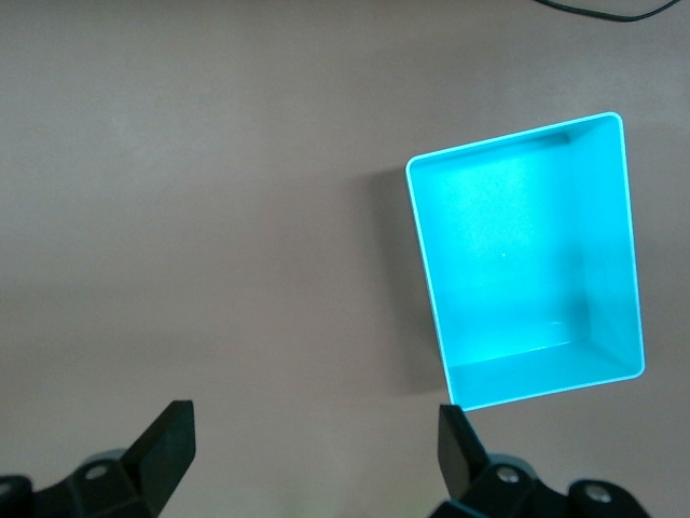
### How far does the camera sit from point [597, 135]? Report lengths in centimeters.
49.6 cm from the camera.

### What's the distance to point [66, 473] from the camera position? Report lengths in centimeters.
Close to 66.3 cm.

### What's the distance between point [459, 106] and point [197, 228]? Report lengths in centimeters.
Around 39.5 cm, point to point.

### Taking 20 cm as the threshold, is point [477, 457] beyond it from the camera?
no

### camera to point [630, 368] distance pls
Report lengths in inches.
Close to 20.6 in.

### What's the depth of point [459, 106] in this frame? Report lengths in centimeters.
Roughly 54.9 cm from the viewpoint.

